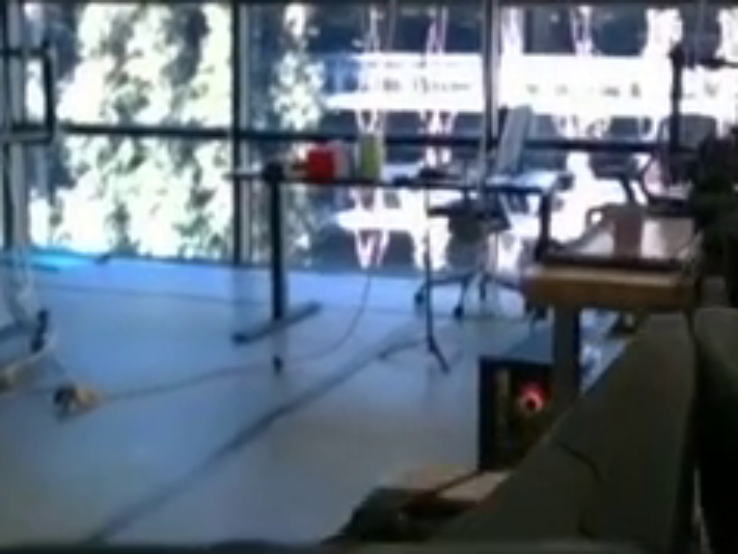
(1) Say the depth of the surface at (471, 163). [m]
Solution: approx. 4.964 m
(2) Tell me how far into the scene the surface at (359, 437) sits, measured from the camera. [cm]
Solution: approx. 362.3 cm
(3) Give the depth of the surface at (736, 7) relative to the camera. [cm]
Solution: approx. 446.3 cm
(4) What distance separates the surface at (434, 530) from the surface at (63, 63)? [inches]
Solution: approx. 207.0 in
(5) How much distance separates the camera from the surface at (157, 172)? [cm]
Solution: approx. 560.0 cm
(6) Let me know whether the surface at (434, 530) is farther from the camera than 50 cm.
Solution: yes
